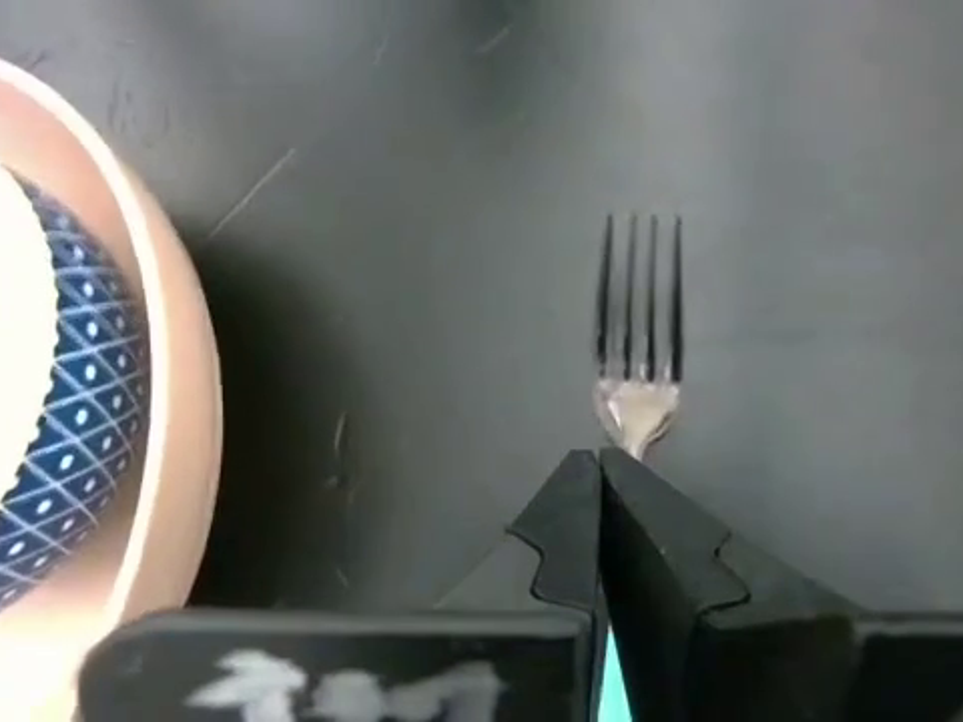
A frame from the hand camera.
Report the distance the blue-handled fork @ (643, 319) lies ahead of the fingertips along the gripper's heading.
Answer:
Approximately 6.7 cm
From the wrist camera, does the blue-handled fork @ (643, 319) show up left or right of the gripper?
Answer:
Right
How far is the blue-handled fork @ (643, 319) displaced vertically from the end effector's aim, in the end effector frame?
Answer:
Up 0.7 cm
